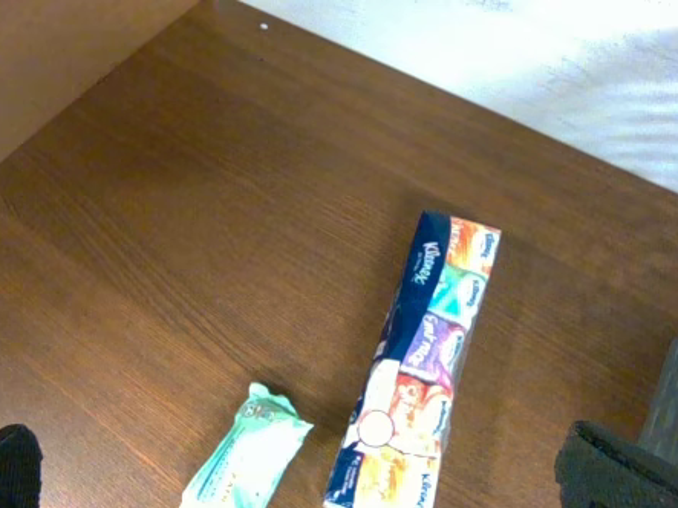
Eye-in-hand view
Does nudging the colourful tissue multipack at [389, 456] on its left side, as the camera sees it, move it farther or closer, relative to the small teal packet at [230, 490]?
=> farther
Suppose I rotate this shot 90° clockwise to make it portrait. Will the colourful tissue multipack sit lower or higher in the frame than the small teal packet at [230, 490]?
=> lower
